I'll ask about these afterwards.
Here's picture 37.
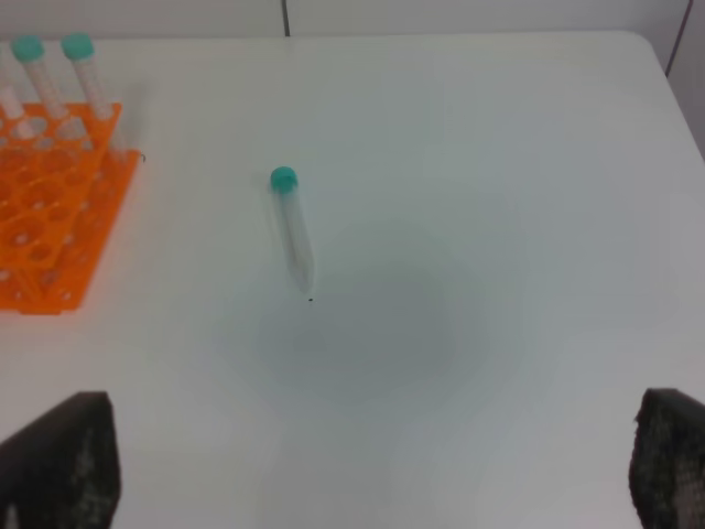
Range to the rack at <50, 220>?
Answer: 0.455 meters.
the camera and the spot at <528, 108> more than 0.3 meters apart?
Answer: Yes.
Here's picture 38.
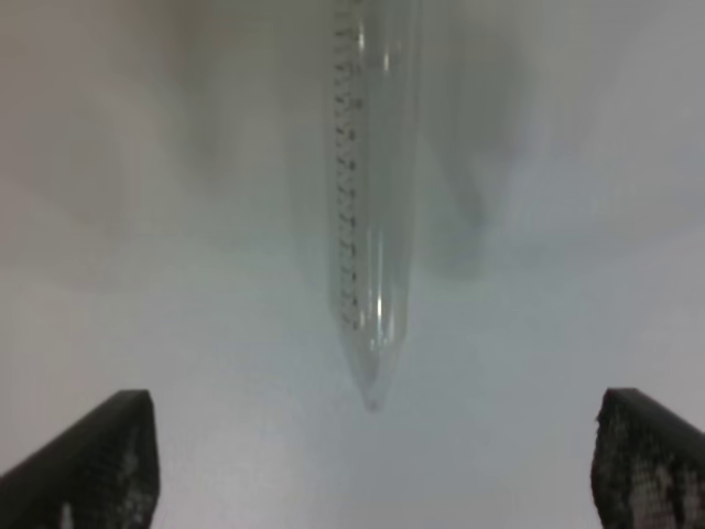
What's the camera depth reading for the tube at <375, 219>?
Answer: 0.158 meters.
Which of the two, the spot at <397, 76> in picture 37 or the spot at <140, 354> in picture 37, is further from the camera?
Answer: The spot at <397, 76> in picture 37.
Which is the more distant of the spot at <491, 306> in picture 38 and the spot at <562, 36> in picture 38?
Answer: The spot at <491, 306> in picture 38.
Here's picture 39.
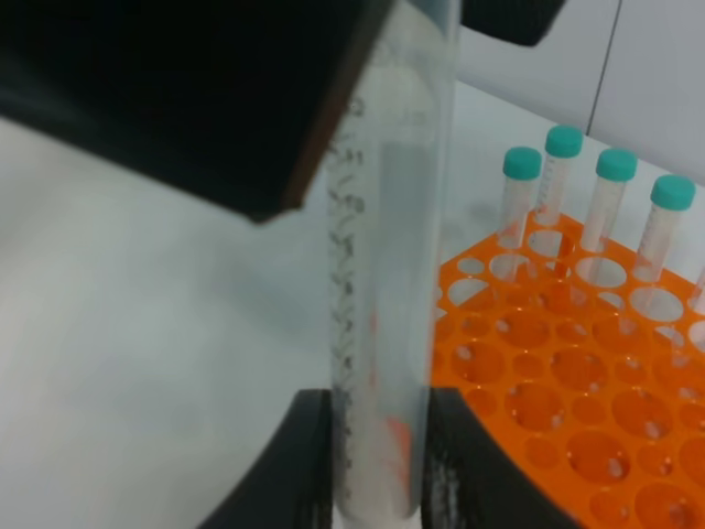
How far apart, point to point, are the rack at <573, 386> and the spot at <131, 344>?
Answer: 0.274 meters.
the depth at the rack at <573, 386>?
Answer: 0.356 meters.
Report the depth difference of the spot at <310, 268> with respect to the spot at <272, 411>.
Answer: 0.096 meters.
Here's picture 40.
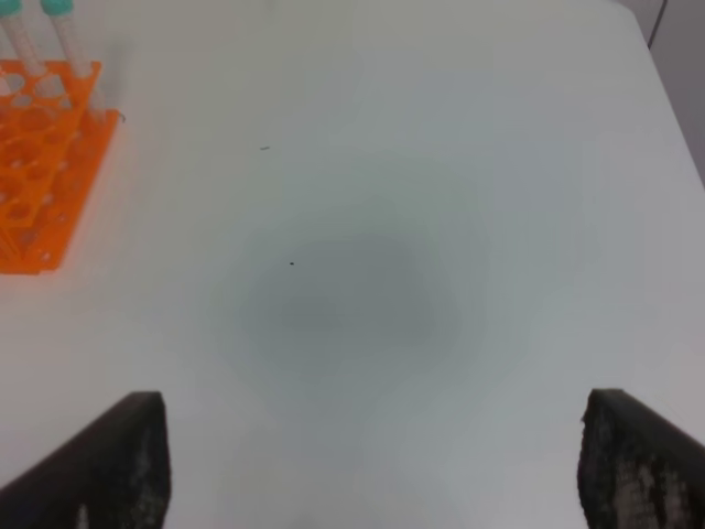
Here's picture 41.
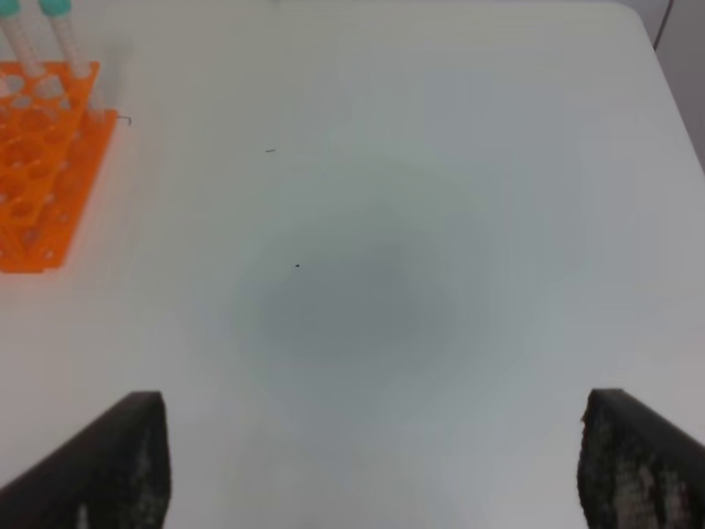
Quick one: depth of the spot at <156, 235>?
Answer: 0.489 meters.
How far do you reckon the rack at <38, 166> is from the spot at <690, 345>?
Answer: 0.445 meters.
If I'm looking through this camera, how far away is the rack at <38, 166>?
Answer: 0.457 meters.
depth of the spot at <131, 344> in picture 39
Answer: 0.439 meters.
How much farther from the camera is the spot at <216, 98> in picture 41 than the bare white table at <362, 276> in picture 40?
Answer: 0.120 meters.
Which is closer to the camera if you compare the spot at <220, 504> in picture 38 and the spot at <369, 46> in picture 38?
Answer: The spot at <369, 46> in picture 38.
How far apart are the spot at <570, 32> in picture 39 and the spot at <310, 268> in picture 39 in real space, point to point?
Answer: 0.336 meters.
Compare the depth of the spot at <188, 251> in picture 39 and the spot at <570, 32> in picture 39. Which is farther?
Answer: The spot at <570, 32> in picture 39.
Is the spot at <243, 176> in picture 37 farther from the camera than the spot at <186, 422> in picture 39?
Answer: Yes.
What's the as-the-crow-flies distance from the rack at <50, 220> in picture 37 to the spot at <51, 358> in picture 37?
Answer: 0.092 meters.
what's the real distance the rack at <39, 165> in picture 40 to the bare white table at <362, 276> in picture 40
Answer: 0.231 meters.
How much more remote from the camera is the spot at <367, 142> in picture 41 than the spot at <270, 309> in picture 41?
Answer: 0.107 meters.
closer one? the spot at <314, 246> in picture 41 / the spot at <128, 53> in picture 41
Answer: The spot at <314, 246> in picture 41.
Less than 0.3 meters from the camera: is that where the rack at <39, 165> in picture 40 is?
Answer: No.
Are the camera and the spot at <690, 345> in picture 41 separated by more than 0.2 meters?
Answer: Yes.
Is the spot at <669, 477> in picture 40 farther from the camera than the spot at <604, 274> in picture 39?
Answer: No.
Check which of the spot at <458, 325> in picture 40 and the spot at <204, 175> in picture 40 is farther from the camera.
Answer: The spot at <204, 175> in picture 40.
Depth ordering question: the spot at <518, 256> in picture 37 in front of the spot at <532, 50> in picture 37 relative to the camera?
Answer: Yes.
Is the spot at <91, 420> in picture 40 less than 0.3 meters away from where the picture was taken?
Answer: No.
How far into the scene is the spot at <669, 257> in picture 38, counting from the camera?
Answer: 0.164 meters.
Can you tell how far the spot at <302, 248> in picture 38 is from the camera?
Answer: 0.160 meters.
